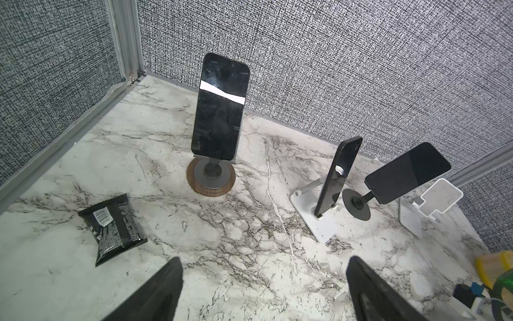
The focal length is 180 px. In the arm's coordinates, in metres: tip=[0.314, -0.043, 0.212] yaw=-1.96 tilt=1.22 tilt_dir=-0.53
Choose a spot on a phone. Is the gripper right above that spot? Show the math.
Phone: at (225, 74)
Where the gripper would land: (207, 309)
Offset right in the picture ≈ -0.046 m, ignoring height (the point only appears right of the landing spot because of the viewpoint)
Offset up in the picture ≈ 0.257 m
Picture right, in the arm's axes = (cos(yaw), sin(yaw)) = (cos(-1.96), sin(-1.96)) = (-0.379, -0.925)
Picture up, in the arm's axes = (-sin(yaw), cos(yaw)) = (0.925, -0.379)
Move = offset right * picture right + offset up * picture up = -0.046 * (-0.379, -0.925) + 0.257 * (0.925, -0.379) = (0.255, -0.055) m
Target = tip + move = (0.314, -0.043) + (0.255, -0.055) = (0.569, -0.098) m
Distance to move = sqrt(0.255^2 + (-0.055)^2) = 0.261 m
Lined up (within 0.02 m)? 0.261 >= 0.02, so no
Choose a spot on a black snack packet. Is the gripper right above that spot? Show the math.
Black snack packet: at (107, 217)
Where the gripper would land: (207, 309)
Offset right in the picture ≈ -0.149 m
Offset up in the picture ≈ 0.087 m
Picture right, in the arm's axes = (cos(yaw), sin(yaw)) = (cos(-1.96), sin(-1.96)) = (-0.379, -0.925)
Picture up, in the arm's axes = (-sin(yaw), cos(yaw)) = (0.925, -0.379)
Move = offset right * picture right + offset up * picture up = -0.149 * (-0.379, -0.925) + 0.087 * (0.925, -0.379) = (0.137, 0.105) m
Target = tip + move = (0.314, -0.043) + (0.137, 0.105) = (0.451, 0.062) m
Distance to move = sqrt(0.137^2 + 0.105^2) = 0.173 m
Lined up (within 0.02 m)? 0.173 >= 0.02, so no
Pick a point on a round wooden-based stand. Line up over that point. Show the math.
Round wooden-based stand: at (196, 177)
Where the gripper would land: (207, 309)
Offset right in the picture ≈ -0.056 m
Offset up in the picture ≈ 0.182 m
Picture right, in the arm's axes = (cos(yaw), sin(yaw)) = (cos(-1.96), sin(-1.96)) = (-0.379, -0.925)
Picture up, in the arm's axes = (-sin(yaw), cos(yaw)) = (0.925, -0.379)
Move = offset right * picture right + offset up * picture up = -0.056 * (-0.379, -0.925) + 0.182 * (0.925, -0.379) = (0.190, -0.017) m
Target = tip + move = (0.314, -0.043) + (0.190, -0.017) = (0.504, -0.060) m
Distance to move = sqrt(0.190^2 + (-0.017)^2) = 0.191 m
Lined up already (within 0.02 m)? 0.191 >= 0.02, so no
